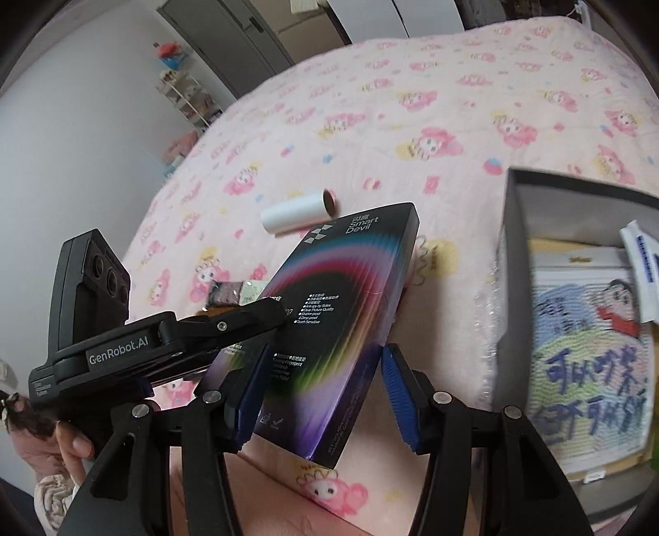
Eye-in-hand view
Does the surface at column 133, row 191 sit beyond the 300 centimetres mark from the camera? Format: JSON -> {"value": false}
